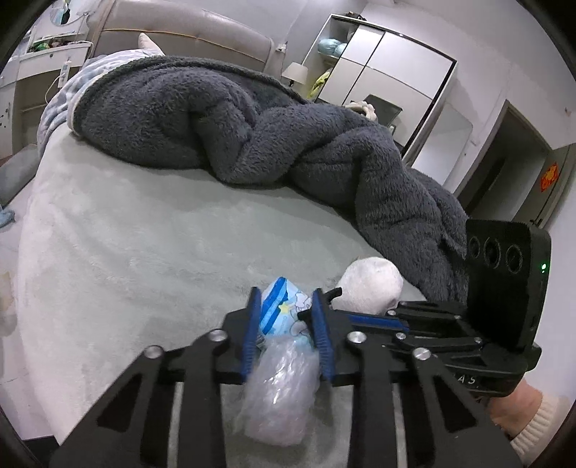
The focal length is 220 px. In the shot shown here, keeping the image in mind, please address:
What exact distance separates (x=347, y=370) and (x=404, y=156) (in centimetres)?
212.3

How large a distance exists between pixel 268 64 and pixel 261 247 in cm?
212.0

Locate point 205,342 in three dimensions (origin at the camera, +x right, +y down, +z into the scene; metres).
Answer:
(-0.031, 0.039, 0.073)

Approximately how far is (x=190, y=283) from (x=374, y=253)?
0.264 meters

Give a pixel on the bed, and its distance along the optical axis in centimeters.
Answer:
(126, 234), 15.5 centimeters

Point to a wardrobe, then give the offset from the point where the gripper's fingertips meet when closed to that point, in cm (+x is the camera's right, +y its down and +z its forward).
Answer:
[382,68], offset (92.9, -167.6, 139.3)

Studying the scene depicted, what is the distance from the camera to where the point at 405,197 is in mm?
296

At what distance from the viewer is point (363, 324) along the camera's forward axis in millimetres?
122

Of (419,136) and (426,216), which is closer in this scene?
(426,216)

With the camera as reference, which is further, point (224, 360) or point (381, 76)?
point (381, 76)

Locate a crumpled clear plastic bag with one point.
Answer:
[284, 385]

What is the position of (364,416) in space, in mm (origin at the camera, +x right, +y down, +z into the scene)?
(21, 48, 43)

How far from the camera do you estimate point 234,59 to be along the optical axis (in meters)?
1.302

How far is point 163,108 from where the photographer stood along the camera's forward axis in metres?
0.191

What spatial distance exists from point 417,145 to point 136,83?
2.241m

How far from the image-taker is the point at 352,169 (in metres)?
0.304

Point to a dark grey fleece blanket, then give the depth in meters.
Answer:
(252,126), 0.308 meters

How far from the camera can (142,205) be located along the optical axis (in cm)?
18.8

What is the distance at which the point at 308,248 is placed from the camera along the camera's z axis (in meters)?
0.252

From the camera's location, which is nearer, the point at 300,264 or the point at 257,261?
the point at 257,261

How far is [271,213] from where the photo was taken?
0.918 feet
